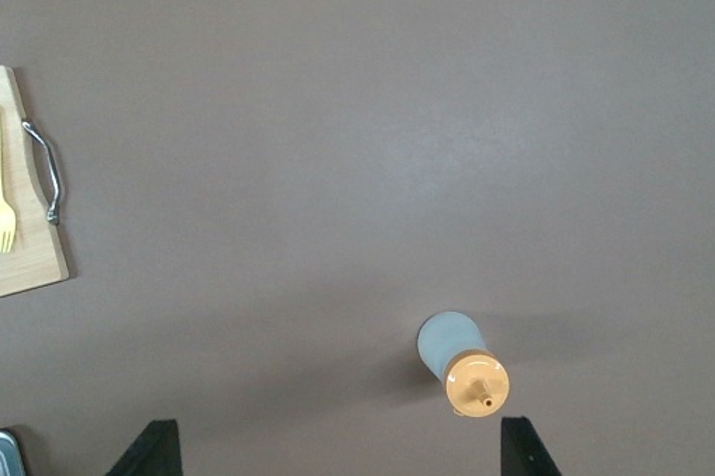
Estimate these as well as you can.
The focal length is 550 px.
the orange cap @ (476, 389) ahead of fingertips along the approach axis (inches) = 10
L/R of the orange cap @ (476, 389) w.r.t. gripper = right
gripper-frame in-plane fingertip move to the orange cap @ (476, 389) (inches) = 4 right / 4 down
